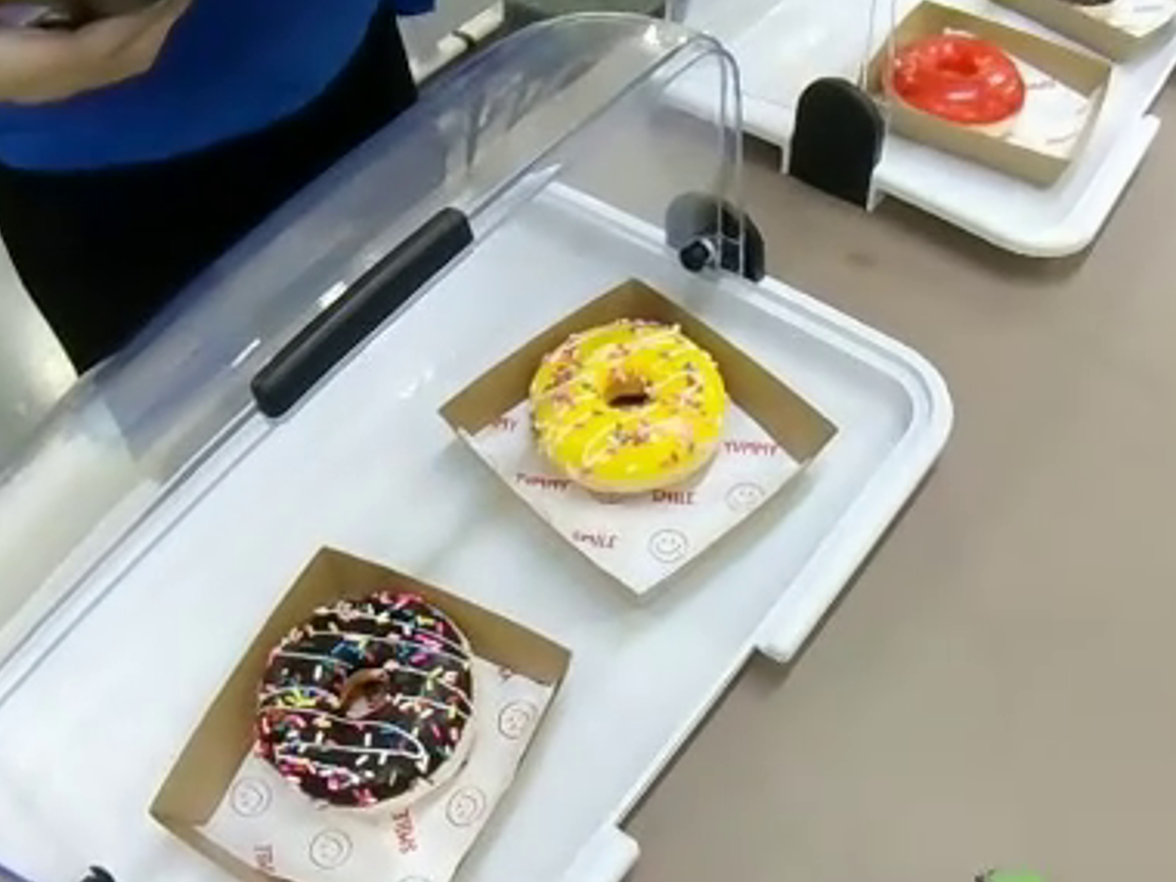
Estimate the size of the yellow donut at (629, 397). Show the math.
Real span ≈ 9.0 cm
Edge pixels: (533, 426), (722, 388)
Span in pixels = √((722 − 533)² + (426 − 388)²) = 193 px
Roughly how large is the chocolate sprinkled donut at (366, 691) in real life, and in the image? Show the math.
Real span ≈ 8.9 cm
Edge pixels: (365, 598), (365, 809)
Span in pixels = 809 − 598 = 211 px
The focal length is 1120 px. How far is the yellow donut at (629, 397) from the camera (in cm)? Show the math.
Depth = focal length × real span / span in pixels = 1120 × 9.0 / 193 = 52.2 cm
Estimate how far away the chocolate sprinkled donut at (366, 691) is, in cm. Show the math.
Depth = focal length × real span / span in pixels = 1120 × 8.9 / 211 = 47.2 cm
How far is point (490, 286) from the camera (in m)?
0.595
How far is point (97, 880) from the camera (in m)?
0.400
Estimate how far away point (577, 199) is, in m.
0.602
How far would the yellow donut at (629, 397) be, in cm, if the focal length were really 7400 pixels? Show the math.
Depth = focal length × real span / span in pixels = 7400 × 9.0 / 193 = 345.1 cm
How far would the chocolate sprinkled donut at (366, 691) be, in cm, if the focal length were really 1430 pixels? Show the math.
Depth = focal length × real span / span in pixels = 1430 × 8.9 / 211 = 60.3 cm
